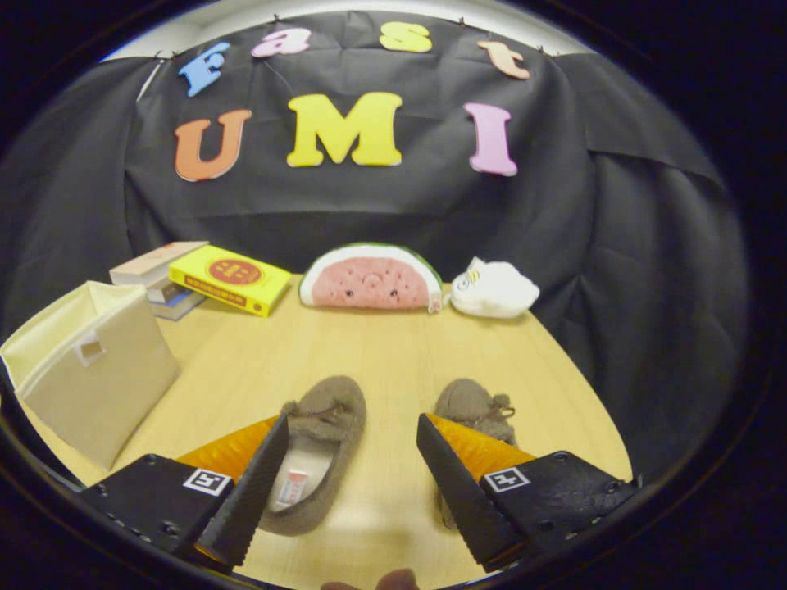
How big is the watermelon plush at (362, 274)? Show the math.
True size ≈ 27.9 cm
Opposite edges: (306, 272), (439, 279)
Size in the image = √((439 − 306)² + (279 − 272)²) = 133 px
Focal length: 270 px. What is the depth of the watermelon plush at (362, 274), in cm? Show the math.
Depth = focal length × true size ÷ size in the image = 270 × 27.9 ÷ 133 = 56.6 cm
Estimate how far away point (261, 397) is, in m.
0.316
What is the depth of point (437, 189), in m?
0.722
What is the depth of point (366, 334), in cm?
48.5
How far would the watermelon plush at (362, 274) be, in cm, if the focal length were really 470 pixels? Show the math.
Depth = focal length × true size ÷ size in the image = 470 × 27.9 ÷ 133 = 98.6 cm
